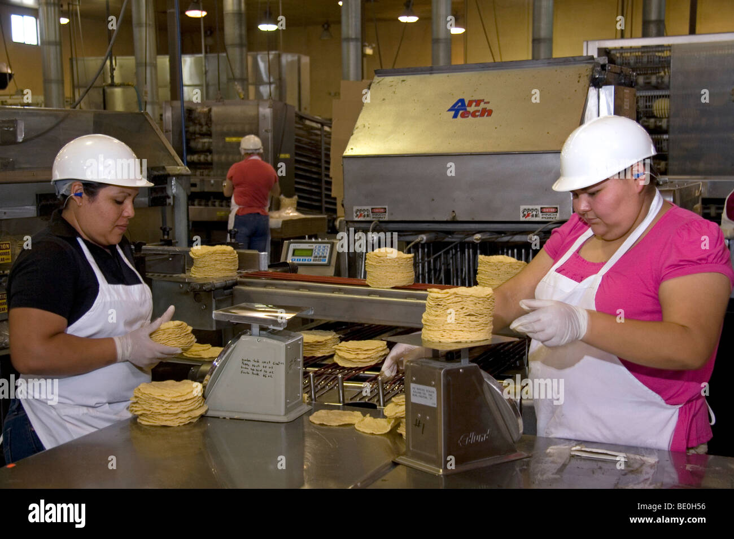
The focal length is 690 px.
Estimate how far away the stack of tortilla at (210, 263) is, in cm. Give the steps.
Edges: (190, 255), (238, 256)
Actual span ≈ 20.8 cm
Span in the image = sqrt((238 - 190)^2 + (256 - 255)^2) = 48 px
Depth = focal length * actual span / span in the image = 690 * 20.8 / 48 = 299.0 cm
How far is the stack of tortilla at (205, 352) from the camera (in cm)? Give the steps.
Edges: (184, 351), (218, 355)
Actual span ≈ 13.8 cm
Span in the image = sqrt((218 - 184)^2 + (355 - 351)^2) = 34 px
Depth = focal length * actual span / span in the image = 690 * 13.8 / 34 = 280.1 cm
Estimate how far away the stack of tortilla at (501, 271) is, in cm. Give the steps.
Edges: (477, 263), (527, 264)
Actual span ≈ 21.0 cm
Span in the image = sqrt((527 - 477)^2 + (264 - 263)^2) = 50 px
Depth = focal length * actual span / span in the image = 690 * 21.0 / 50 = 289.8 cm
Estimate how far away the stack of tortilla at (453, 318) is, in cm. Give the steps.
Edges: (422, 314), (493, 314)
Actual span ≈ 16.8 cm
Span in the image = 493 - 422 = 71 px
Depth = focal length * actual span / span in the image = 690 * 16.8 / 71 = 163.3 cm
